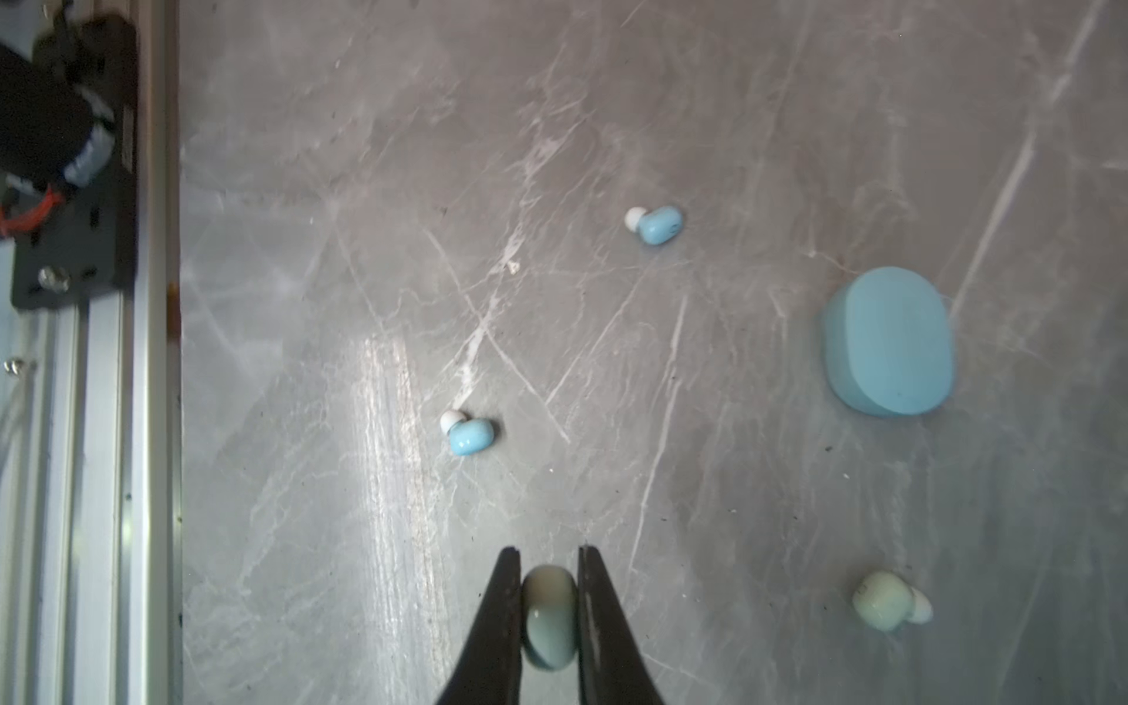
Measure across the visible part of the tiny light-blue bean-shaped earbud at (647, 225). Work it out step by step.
Physical span ≈ 2.8 cm
Edge pixels: (627, 226), (683, 224)
Apparent span = sqrt((683 - 627)^2 + (226 - 224)^2) = 56 px
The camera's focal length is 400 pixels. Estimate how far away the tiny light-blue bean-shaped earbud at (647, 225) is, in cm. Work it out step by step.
Distance = focal length * physical span / apparent span = 400 * 2.8 / 56 = 20.0 cm
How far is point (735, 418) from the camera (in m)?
0.19
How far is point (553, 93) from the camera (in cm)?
23.5
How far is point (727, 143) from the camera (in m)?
0.22
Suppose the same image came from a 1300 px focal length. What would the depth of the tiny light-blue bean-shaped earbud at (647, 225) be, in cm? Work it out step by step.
Distance = focal length * physical span / apparent span = 1300 * 2.8 / 56 = 65.0 cm
